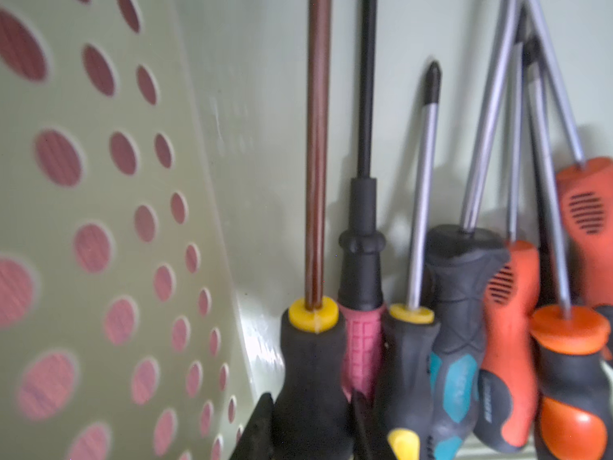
<question>Gripper frame: the bright steel shaft located at (x=536, y=104)'s up/down offset from the tool axis? Give it in inches.</question>
<answer>3.4 in up</answer>
<question>Gripper frame: the screwdriver located at (x=402, y=395)'s up/down offset from the tool axis? Give it in inches.</question>
<answer>0.3 in up</answer>
<question>if the hand moves 3 in straight ahead, does it still fall short of the bright steel shaft located at (x=536, y=104)</question>
<answer>no</answer>
<question>How far must I translate sideways so my jaws align with the bright steel shaft located at (x=536, y=104)? Give it in inches.</question>
<answer>2.9 in to the right</answer>
<question>Relative to the hand, does the screwdriver located at (x=402, y=395) fall on the left or right?</question>
<answer>right</answer>
